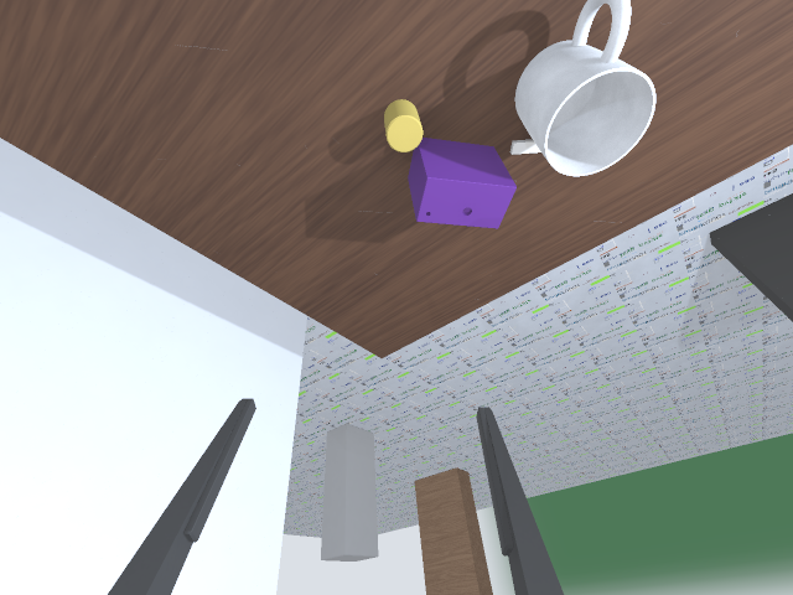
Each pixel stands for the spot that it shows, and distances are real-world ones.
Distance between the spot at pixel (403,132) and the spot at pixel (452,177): 55 mm
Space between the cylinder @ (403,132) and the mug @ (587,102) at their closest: 83 mm
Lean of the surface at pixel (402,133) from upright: 90 deg
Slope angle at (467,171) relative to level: 90 deg
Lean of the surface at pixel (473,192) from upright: 90 deg
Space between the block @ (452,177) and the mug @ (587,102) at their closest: 29 mm
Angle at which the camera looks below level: 42 deg
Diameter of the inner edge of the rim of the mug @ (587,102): 71 mm
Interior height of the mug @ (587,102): 77 mm
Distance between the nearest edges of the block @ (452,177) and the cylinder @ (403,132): 7 mm
